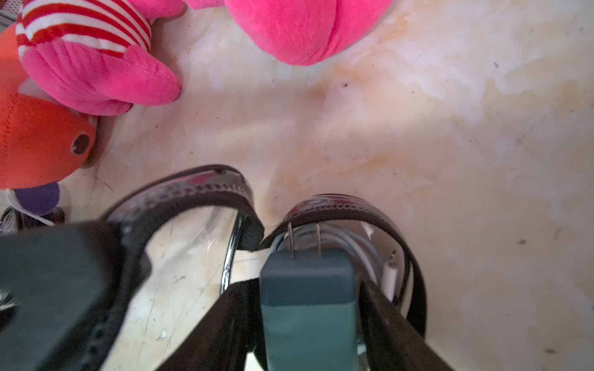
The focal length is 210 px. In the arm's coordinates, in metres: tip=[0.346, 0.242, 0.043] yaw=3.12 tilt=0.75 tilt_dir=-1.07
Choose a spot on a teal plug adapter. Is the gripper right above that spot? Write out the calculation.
Teal plug adapter: at (308, 308)
Going straight down, the gripper lands at: (300, 301)
Gap right in the image ≈ 0.011 m
Gap up in the image ≈ 0.003 m
Image right, in the arm's axes = (cos(yaw), sin(yaw)) = (cos(3.12), sin(3.12)) = (-1.000, 0.022)
Image up, in the arm's axes = (-sin(yaw), cos(yaw)) = (-0.022, -1.000)
Move = gap right · image right + gap up · image up = 0.011 · (-1.000, 0.022) + 0.003 · (-0.022, -1.000) = (-0.011, -0.003) m
Goal = tip + move = (0.346, 0.242) + (-0.011, -0.003) = (0.335, 0.239) m
Distance to move = √((-0.011)² + (-0.003)²) = 0.011 m
Lined up (within 0.02 m)? 0.011 < 0.02, so yes
